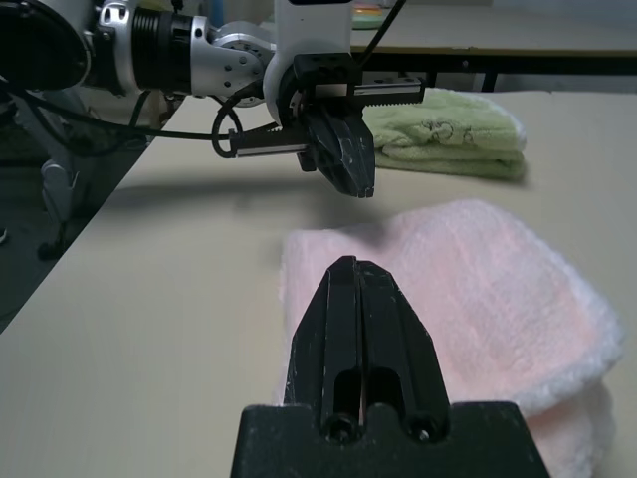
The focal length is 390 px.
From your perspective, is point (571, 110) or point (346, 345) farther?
point (571, 110)

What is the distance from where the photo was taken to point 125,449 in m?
0.156

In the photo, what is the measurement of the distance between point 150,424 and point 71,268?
0.409 ft

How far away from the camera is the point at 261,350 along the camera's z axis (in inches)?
7.81

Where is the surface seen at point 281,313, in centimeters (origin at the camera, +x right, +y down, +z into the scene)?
(-1.8, 4.1, 22.0)

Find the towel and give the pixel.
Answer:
(498, 278)

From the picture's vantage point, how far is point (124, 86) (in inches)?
11.68

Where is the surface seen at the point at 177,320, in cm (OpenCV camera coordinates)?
(-7.3, 4.3, 21.1)

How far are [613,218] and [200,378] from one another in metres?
0.346

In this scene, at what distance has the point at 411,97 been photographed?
0.265m

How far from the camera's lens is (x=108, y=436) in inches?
6.28

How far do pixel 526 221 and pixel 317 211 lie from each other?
0.168m

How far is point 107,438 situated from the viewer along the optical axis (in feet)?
0.521

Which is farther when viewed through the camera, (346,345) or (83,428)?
(83,428)

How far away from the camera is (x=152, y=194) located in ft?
1.029

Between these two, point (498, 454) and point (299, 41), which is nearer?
point (498, 454)

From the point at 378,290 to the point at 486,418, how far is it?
0.151 feet

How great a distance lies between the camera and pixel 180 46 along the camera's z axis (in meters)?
0.288
